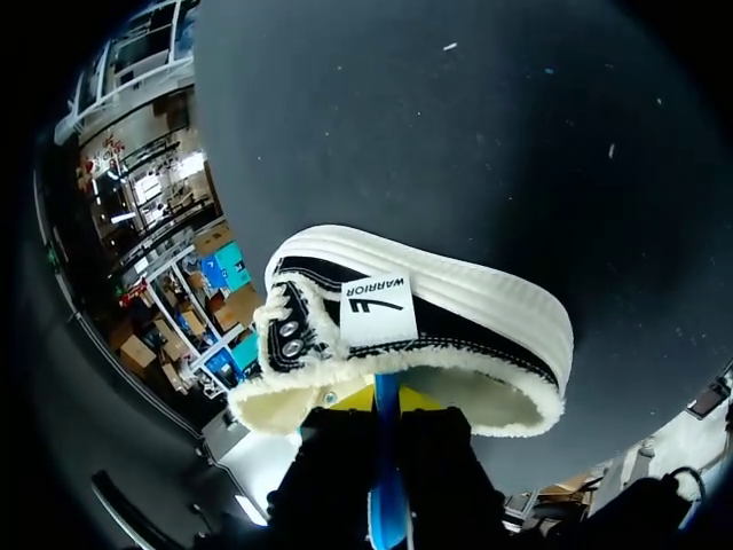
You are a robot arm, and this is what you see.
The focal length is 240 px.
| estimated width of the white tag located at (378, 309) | 3.2 cm |
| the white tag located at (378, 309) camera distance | 10.4 cm |
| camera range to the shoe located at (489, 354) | 8.1 cm |
